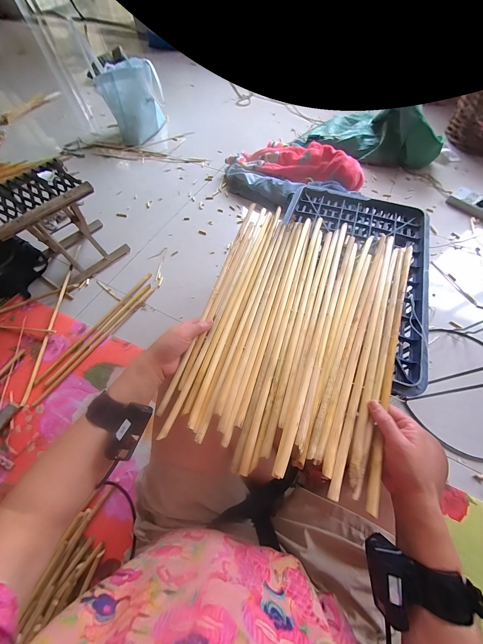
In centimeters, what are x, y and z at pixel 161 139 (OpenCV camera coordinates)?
(-48.5, -110.6, 130.6)

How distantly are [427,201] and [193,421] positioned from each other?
1.299 m

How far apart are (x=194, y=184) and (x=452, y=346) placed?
3.997 ft

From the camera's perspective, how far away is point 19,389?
2.007 ft

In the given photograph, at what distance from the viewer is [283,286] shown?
418 millimetres

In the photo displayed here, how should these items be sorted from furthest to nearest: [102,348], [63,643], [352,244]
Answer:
[102,348] > [352,244] > [63,643]

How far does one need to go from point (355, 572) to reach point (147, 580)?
30.1cm

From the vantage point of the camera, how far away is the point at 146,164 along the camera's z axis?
1137 mm

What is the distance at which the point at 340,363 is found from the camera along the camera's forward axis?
0.352m

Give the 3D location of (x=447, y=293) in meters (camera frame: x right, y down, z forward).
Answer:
(0.710, -0.098, 0.746)

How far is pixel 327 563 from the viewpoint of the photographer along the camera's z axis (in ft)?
1.088

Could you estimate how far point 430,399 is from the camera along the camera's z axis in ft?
2.315

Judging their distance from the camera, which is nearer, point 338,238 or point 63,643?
point 63,643

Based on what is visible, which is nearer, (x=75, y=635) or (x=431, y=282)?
(x=75, y=635)

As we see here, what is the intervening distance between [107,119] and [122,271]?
1.306m

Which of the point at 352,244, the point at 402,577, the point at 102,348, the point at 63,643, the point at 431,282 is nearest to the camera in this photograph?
the point at 63,643

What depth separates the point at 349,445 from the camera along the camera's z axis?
29.6 cm

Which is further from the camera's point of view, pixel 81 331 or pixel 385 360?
pixel 81 331

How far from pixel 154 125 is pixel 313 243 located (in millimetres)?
1371

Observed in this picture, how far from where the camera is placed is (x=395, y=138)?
100.1 cm

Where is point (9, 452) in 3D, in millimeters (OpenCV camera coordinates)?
(-578, 326, 538)

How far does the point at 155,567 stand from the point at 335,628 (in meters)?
0.227

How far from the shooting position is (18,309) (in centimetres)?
73.4
